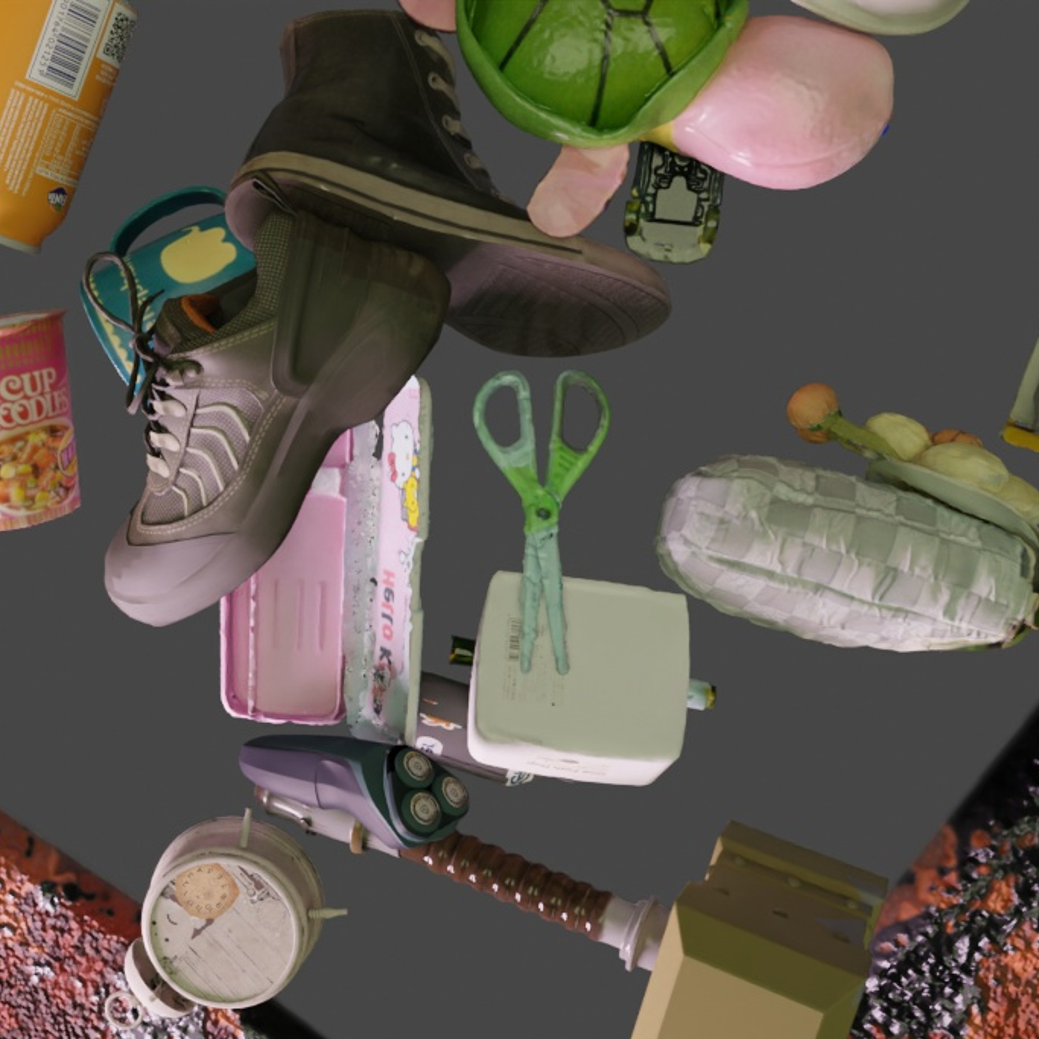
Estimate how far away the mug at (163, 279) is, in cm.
74.3
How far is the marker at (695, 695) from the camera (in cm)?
76.9
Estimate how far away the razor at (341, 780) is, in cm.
72.1
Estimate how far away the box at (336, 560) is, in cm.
75.6
